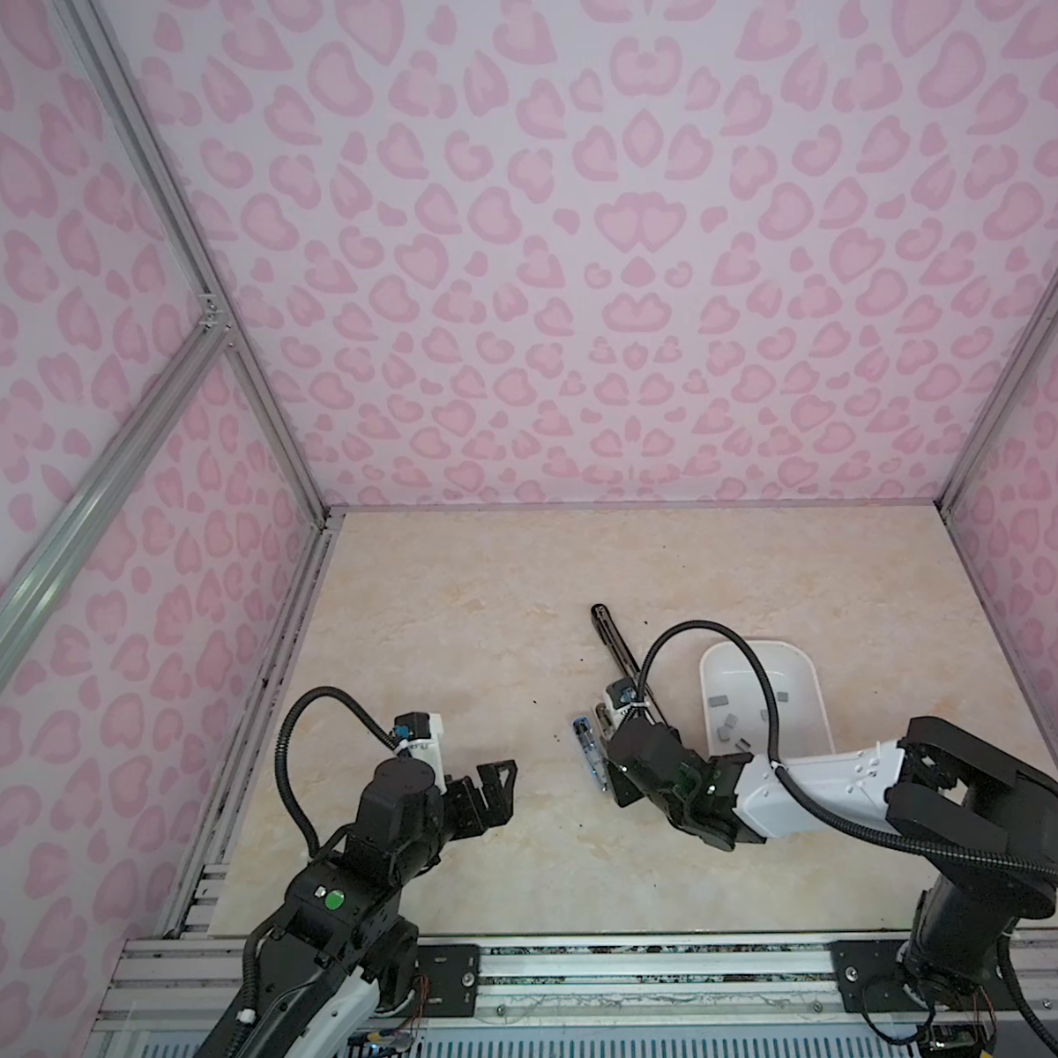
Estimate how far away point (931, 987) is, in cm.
64.3
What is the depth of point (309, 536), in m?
1.258
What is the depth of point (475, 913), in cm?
80.3
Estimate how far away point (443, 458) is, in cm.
118.6
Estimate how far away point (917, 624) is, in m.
1.065
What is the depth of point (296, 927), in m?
0.549
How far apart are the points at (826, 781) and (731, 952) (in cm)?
35.9
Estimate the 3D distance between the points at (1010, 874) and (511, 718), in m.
0.662
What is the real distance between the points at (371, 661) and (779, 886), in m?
0.666
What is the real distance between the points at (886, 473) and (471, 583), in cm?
78.1
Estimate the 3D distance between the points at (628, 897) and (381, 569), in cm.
67.2
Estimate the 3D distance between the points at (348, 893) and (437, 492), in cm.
80.6
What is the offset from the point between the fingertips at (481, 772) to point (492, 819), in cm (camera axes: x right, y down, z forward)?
2.8, 2.3, -9.1
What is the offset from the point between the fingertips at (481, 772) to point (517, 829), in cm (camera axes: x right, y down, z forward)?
3.8, 8.8, 4.6
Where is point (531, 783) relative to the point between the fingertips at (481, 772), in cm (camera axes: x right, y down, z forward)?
5.2, 4.3, 8.9
